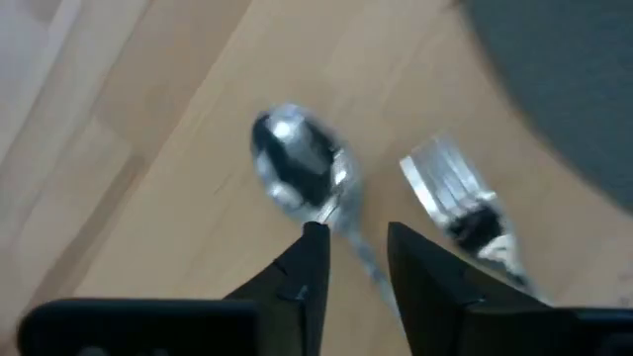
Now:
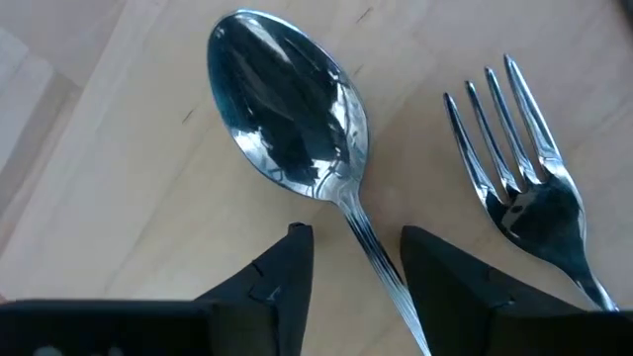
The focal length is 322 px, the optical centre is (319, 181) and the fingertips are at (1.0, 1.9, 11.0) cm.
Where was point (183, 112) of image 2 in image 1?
[219, 180]
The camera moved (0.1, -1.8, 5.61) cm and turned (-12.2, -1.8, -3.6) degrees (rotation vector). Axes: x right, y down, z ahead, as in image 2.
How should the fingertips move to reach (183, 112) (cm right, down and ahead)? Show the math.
Match in image 1: (219, 180)
Lens distortion: small
Without the rotation = (219, 180) rotated by (12.2, 1.8, 3.6) degrees = (230, 105)
Shift in x = 230 - 183 = 47 px
Pixels from centre = 230 - 319 = -89 px
Depth = (focal length * move right - pixels from centre * move ahead) / shift = (322 * 0.1 - (-89) * 5.61) / 47 = (32.2 - (-499.29)) / 47 = 531.49 / 47 = 11.3 cm
Right of the camera = (x - centre x) * depth / focal length = (183 - 319) * 11.3 / 322 = -4.8 cm
Down from the camera = (y - centre y) * depth / focal length = (112 - 181) * 11.3 / 322 = -2.4 cm
Offset = (right, down, depth) - fingertips = (-4.8, -2.4, 11.3) - (1.0, 1.9, 11.0) = (-5.8, -4.3, 0.3) cm
Between the fingers? no
